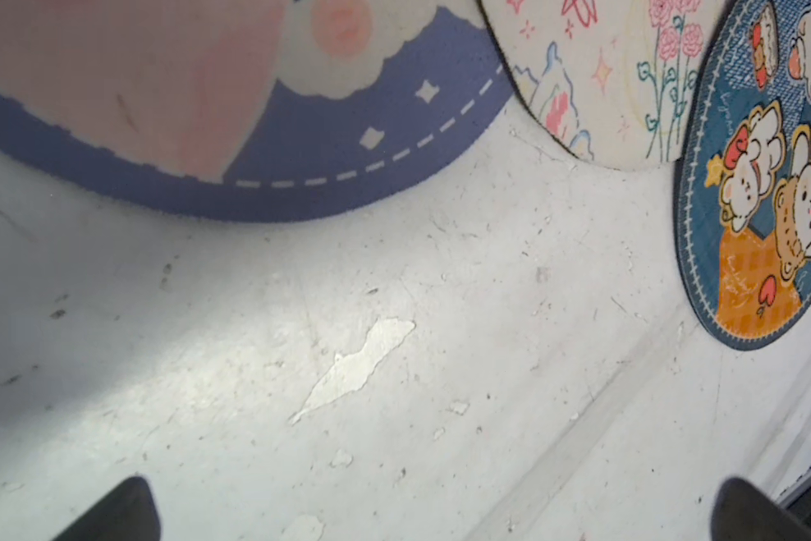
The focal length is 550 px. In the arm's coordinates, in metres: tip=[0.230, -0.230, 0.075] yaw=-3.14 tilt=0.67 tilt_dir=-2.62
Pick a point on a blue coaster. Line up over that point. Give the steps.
Blue coaster: pixel (769, 177)
Spot straight below the gripper: (319, 375)
Gap right in the picture ≈ 0.216 m
Gap up in the picture ≈ 0.033 m
Picture right, in the arm's axes = (cos(yaw), sin(yaw)) = (cos(-3.14), sin(-3.14)) = (-1.000, -0.002)
Picture up, in the arm's axes = (-sin(yaw), cos(yaw)) = (0.002, -1.000)
Move = gap right × picture right + gap up × picture up = 0.216 × (-1.000, -0.002) + 0.033 × (0.002, -1.000) = (-0.216, -0.033) m
New position = tip + move = (0.230, -0.230) + (-0.216, -0.033) = (0.014, -0.263) m
Distance to move = √((-0.216)² + (-0.033)²) = 0.219 m
Already lined up (within 0.02 m)? 0.219 ≥ 0.02, so no
